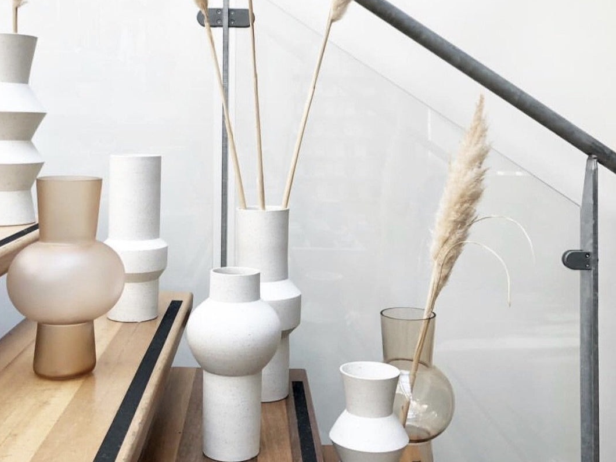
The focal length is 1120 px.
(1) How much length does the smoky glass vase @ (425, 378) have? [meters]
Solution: 0.22
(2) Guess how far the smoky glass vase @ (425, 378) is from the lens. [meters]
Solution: 1.83
